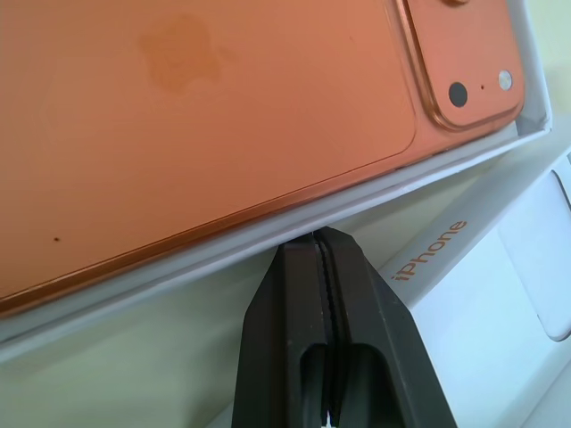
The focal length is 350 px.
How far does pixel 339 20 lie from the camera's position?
8.6 cm

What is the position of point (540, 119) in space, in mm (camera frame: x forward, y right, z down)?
(116, 86, -32)

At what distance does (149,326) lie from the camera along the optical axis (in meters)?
0.09

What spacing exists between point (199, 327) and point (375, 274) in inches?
1.88

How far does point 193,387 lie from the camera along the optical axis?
9.2 cm

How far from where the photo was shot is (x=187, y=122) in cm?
7.4

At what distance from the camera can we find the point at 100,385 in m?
0.09

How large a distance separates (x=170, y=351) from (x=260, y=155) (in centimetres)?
5.5

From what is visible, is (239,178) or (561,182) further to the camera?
(561,182)

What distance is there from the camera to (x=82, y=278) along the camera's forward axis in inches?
2.72

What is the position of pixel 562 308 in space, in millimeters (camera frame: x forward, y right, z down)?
(132, 107, 36)

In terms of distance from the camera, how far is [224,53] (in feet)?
0.25

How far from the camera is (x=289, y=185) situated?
0.08 metres

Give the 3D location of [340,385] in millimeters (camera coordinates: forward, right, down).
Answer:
(61, 10, 30)

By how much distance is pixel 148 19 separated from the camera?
72 mm

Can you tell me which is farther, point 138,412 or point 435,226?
point 435,226

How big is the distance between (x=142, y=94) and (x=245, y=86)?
22mm

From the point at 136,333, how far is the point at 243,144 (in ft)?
0.18

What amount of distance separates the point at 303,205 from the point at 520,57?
9.5cm

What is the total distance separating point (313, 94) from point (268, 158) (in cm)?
1.9
